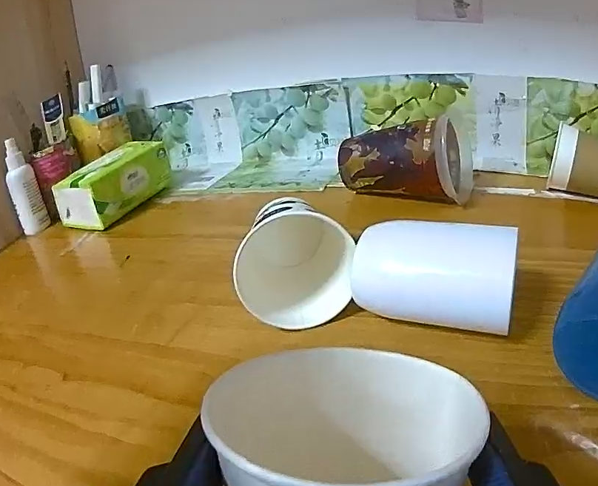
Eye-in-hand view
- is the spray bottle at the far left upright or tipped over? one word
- Upright
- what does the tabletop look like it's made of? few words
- Varnished wood
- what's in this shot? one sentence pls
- A wooden tabletop with several cups on it, some lying on their sides, plus a green tissue box, a small white bottle and leafy fruit-print sheets along the back wall.
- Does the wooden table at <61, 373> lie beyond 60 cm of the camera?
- No
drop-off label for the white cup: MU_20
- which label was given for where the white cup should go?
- The white cup should go to MU_20.
